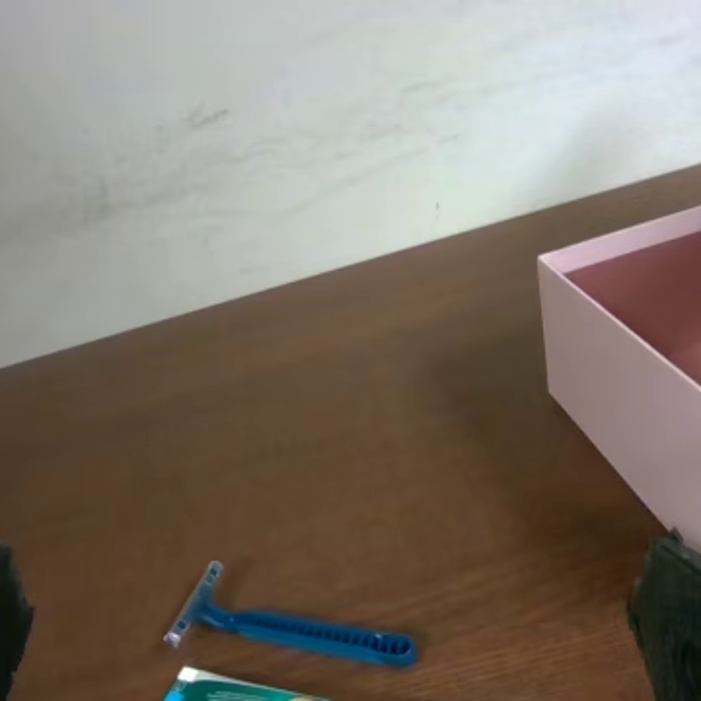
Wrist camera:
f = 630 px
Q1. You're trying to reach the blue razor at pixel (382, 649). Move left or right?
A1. From what I can see, right.

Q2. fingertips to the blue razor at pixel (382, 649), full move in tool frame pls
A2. It's 2.1 cm to the right, 15.7 cm down and 11.3 cm forward in the gripper's frame.

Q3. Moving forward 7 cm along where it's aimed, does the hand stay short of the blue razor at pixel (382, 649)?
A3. yes

